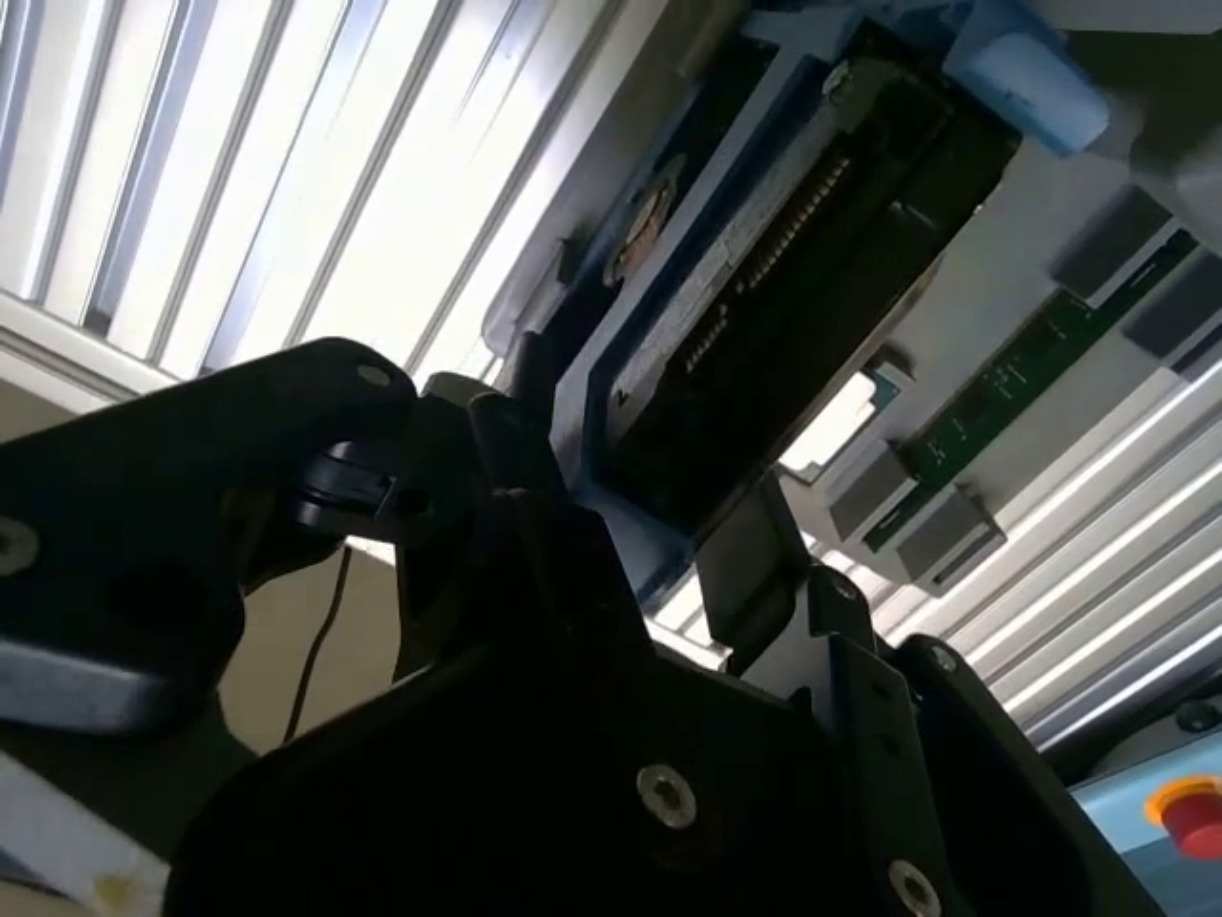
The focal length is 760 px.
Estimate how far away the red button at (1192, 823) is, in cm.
29.9
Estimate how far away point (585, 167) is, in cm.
23.1
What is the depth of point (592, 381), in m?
0.128
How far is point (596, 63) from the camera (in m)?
0.219
